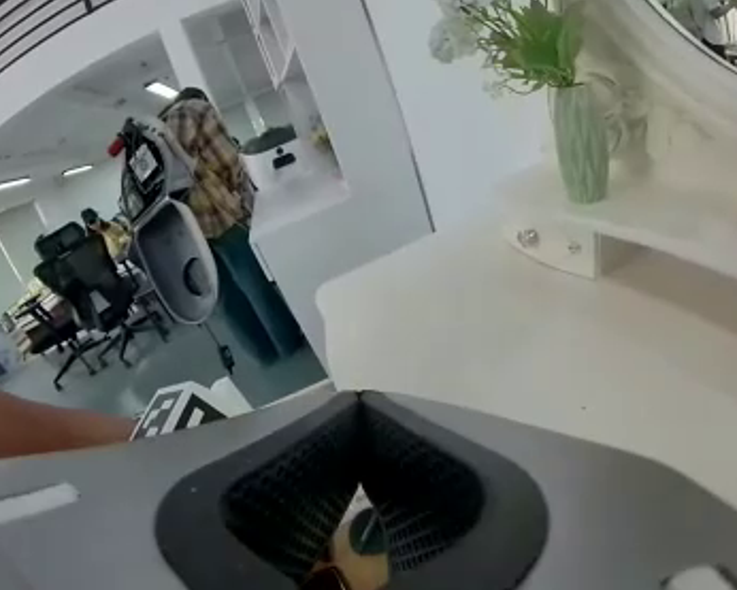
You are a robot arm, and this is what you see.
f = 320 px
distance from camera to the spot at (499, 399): 28 cm
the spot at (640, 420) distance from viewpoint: 20 cm
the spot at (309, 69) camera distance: 76 cm
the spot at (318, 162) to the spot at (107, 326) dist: 185 cm
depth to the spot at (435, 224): 105 cm
